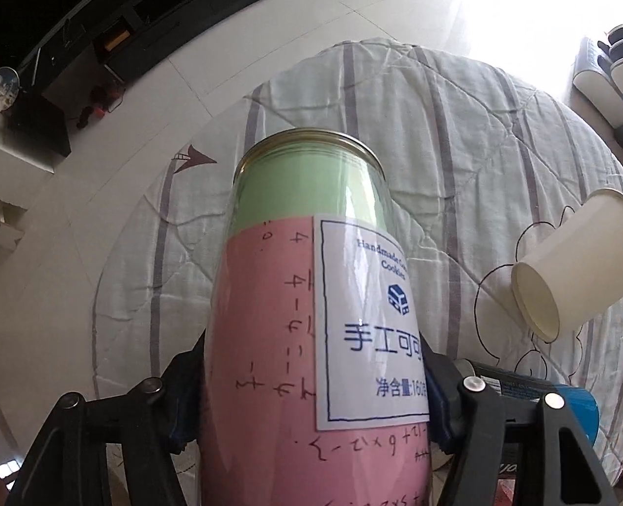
camera depth of the spot at (102,211) (m)	1.001
range to the spot at (184,275) (m)	0.196
the spot at (246,206) camera depth (m)	0.106
